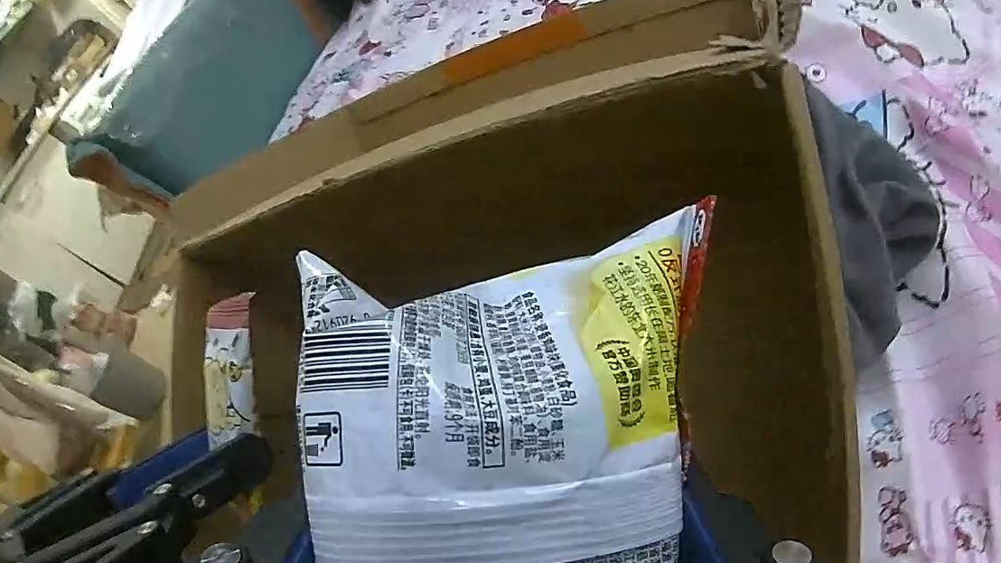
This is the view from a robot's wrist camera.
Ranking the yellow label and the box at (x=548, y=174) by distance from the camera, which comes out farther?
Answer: box
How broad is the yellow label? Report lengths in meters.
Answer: 0.017
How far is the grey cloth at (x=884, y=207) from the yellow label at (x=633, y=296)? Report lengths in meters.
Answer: 0.178
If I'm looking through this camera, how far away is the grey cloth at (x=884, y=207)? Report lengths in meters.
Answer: 0.200
